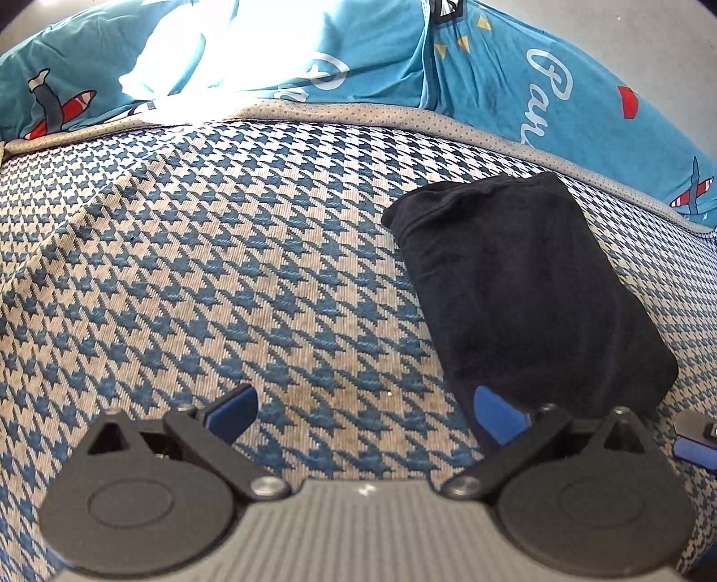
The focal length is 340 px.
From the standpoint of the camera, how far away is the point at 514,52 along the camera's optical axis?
0.29m

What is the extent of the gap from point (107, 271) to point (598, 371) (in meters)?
0.33

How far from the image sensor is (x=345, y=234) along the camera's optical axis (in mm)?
226

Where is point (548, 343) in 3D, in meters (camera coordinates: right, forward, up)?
(0.110, 0.181, -0.021)

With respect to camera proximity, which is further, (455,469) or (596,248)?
(596,248)

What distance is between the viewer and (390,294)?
0.683ft

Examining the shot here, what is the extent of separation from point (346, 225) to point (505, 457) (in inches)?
7.60

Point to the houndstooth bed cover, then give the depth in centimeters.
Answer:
(224, 269), 19.6 centimeters

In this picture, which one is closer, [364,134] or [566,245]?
[566,245]

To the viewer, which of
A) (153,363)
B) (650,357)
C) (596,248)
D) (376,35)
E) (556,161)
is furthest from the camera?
(556,161)

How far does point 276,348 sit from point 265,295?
3.5 cm

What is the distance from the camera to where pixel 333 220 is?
23.2 cm

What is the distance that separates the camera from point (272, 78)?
0.964 ft

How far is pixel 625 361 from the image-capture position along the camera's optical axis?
0.18m

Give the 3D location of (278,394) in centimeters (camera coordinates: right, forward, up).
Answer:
(-4.5, 16.2, -4.4)

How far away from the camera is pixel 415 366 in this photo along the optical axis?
0.613 feet

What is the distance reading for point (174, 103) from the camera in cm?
27.2
